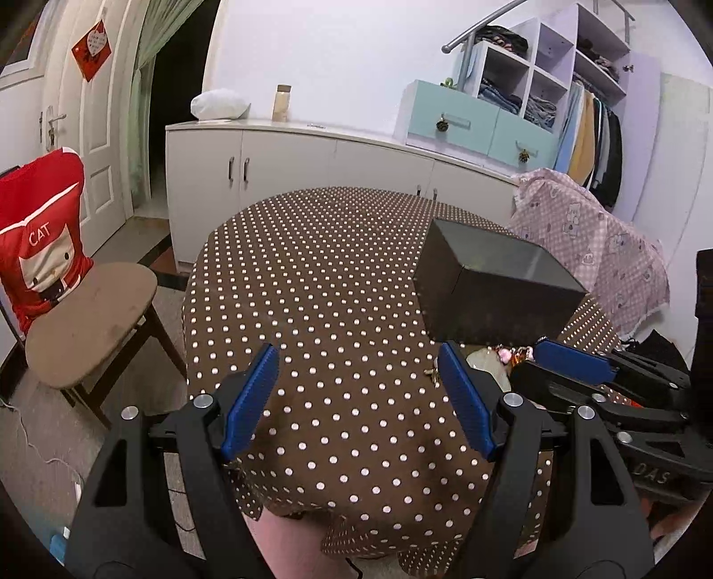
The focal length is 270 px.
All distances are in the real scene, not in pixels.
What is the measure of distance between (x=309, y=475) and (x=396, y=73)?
1.519 metres

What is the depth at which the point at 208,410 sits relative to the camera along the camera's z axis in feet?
0.213

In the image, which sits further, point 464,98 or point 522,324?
point 464,98

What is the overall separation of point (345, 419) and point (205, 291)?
147 millimetres

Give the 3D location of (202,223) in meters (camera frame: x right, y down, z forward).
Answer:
(-0.695, -0.235, 1.078)

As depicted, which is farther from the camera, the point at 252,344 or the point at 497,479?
the point at 252,344

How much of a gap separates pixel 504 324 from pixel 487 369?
0.043 metres

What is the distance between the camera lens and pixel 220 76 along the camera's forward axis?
3.566 feet

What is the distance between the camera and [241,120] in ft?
3.536

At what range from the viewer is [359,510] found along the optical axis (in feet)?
0.303

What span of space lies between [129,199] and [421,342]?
234.4cm

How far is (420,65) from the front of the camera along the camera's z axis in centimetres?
107.7

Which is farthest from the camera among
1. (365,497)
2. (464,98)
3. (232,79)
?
(232,79)

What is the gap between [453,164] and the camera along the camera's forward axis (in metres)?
0.953

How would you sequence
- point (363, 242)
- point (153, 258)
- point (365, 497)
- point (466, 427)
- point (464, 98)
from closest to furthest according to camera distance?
point (466, 427) → point (365, 497) → point (363, 242) → point (464, 98) → point (153, 258)

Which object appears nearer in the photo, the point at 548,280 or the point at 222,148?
the point at 548,280

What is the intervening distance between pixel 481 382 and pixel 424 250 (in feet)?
0.590

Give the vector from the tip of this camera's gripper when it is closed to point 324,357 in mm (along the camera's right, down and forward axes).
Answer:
(-21, 17, 39)

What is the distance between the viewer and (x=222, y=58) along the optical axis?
1.025 m

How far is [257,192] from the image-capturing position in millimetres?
1012

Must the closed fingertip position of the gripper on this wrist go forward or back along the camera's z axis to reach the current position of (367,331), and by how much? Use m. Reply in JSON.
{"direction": "forward", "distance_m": 0.067}

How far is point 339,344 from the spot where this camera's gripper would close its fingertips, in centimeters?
5.3

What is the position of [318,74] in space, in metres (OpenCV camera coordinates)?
(-0.201, -1.028, 1.120)

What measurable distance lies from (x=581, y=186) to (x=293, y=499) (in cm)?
147.9

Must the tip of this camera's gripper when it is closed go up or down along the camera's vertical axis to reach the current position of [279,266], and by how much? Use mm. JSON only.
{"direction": "up", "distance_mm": 43}

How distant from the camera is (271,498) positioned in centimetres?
9.0

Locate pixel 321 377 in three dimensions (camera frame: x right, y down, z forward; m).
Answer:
(-0.022, 0.060, 0.156)
